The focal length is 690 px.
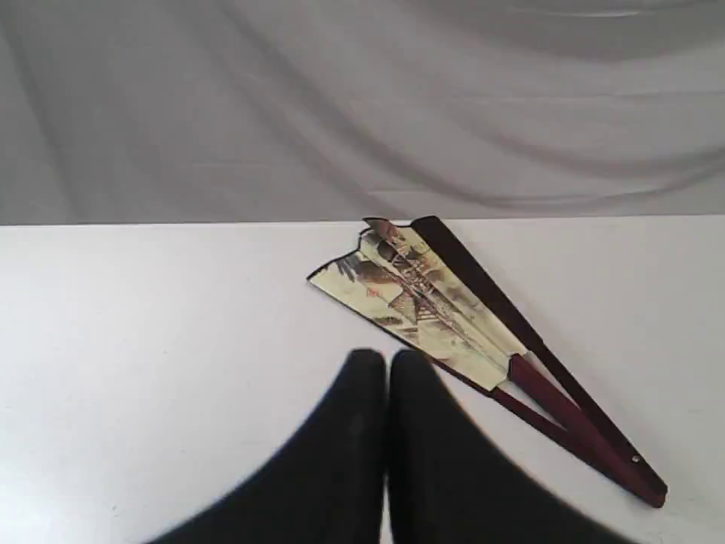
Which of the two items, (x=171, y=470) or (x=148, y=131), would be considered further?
(x=148, y=131)

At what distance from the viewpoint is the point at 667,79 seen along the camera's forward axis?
1150 mm

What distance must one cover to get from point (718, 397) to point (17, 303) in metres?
0.589

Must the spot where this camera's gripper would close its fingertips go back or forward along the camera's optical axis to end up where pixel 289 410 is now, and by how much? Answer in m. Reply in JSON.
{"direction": "forward", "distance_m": 0.402}

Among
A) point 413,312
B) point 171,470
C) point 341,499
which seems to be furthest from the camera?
point 413,312

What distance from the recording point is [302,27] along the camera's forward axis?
3.622ft

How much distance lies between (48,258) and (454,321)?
1.291 feet

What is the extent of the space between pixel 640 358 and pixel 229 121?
90.2cm

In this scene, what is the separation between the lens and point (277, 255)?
0.657 m

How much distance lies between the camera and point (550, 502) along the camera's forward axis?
0.231ft

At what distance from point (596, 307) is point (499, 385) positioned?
12.8 centimetres

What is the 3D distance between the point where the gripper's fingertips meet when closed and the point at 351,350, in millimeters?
441

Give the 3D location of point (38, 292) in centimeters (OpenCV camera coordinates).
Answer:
(-29.2, 1.7, 63.4)

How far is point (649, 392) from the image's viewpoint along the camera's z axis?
1.716 ft

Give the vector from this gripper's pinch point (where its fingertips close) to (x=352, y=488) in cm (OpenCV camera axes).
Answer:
(-0.5, 0.0, -4.9)

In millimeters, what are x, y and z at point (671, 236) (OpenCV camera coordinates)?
(300, -34, 658)

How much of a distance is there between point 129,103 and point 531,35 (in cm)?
70.9

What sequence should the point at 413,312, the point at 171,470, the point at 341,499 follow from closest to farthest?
the point at 341,499 → the point at 171,470 → the point at 413,312

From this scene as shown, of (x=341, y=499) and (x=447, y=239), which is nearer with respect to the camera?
(x=341, y=499)

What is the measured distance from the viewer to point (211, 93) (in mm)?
1201

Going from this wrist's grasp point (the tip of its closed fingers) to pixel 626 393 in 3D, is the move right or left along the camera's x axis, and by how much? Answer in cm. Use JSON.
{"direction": "right", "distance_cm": 19.7}

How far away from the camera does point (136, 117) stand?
1.241m

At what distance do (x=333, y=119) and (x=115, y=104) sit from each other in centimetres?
38.8

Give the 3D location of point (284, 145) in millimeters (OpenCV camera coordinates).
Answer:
(-147, -237, 1275)

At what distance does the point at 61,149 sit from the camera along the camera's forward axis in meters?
1.296

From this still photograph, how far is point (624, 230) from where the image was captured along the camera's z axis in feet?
2.193

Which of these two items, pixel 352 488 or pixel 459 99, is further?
pixel 459 99
